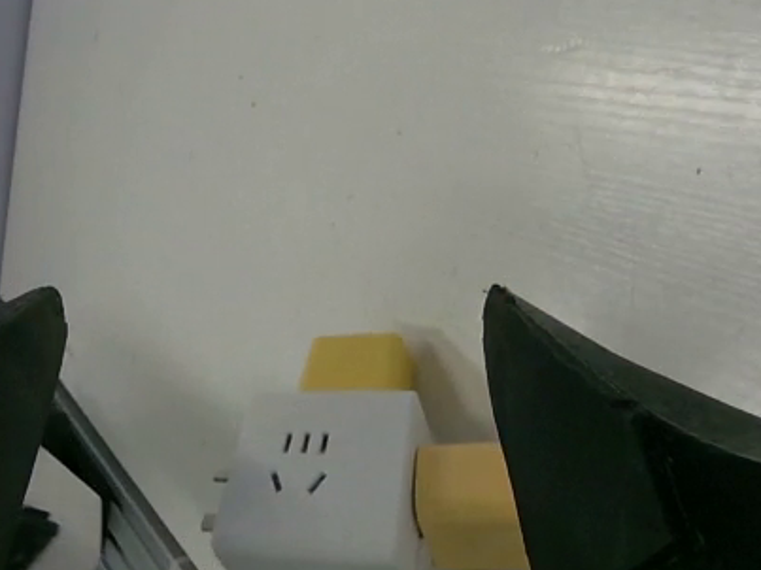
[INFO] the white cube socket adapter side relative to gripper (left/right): right
